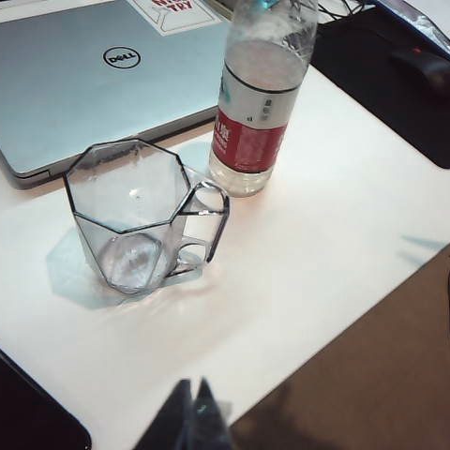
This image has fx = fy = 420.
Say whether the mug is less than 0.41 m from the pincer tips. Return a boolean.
True
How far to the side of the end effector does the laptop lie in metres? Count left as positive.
0.176
